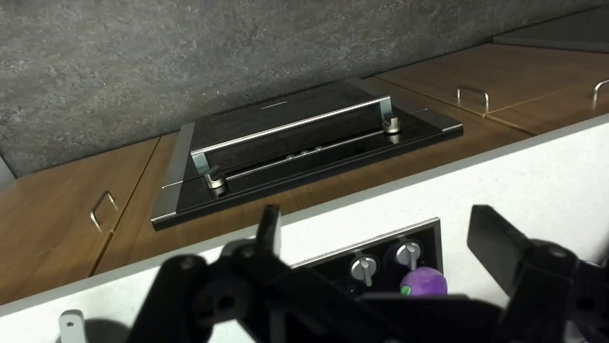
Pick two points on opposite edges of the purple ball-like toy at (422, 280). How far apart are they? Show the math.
Real size ≈ 6.6 cm
Opposite edges: (400, 282), (446, 279)
Apparent size = √((446 - 400)² + (282 - 279)²) = 46 px
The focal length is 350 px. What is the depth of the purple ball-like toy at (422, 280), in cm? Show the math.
Distance = focal length · real size / apparent size = 350 · 6.6 / 46 = 50.2 cm
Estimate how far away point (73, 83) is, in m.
1.148
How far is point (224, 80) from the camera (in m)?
1.221
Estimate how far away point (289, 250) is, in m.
0.510
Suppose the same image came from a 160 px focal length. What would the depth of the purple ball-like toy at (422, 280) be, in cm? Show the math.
Distance = focal length · real size / apparent size = 160 · 6.6 / 46 = 23.0 cm
